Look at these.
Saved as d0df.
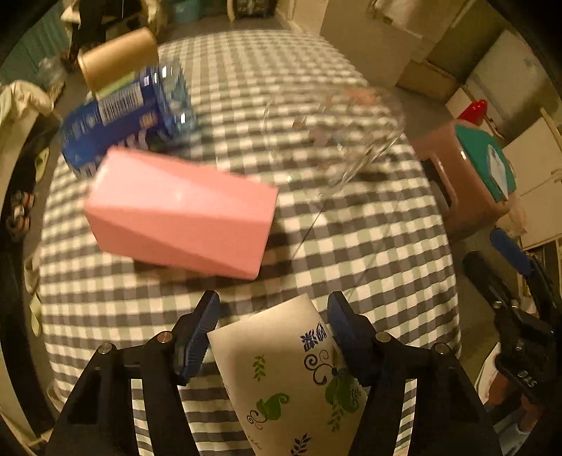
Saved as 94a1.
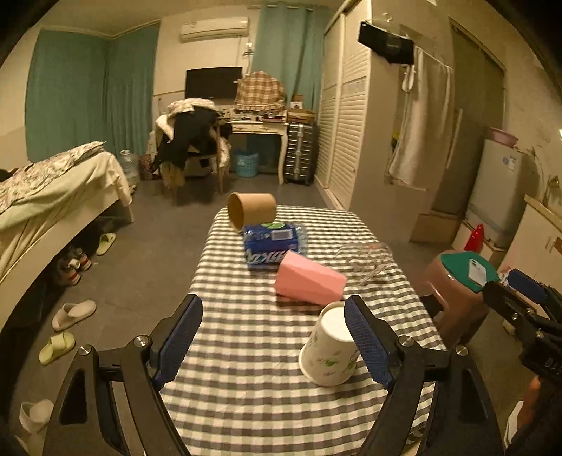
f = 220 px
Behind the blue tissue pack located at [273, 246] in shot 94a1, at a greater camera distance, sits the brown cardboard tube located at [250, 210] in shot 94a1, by 82 mm.
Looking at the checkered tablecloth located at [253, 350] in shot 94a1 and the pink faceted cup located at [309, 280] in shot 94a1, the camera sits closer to the checkered tablecloth.
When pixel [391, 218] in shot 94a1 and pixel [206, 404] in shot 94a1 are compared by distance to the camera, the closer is pixel [206, 404] in shot 94a1.
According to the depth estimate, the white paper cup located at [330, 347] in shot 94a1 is 180 mm from the camera.
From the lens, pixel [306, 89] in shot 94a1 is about 2158 mm away.
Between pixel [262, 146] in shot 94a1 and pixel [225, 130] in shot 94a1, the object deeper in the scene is pixel [262, 146] in shot 94a1.
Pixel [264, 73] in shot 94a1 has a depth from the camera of 2021 mm.
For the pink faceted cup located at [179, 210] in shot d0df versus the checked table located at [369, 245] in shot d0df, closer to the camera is the pink faceted cup.
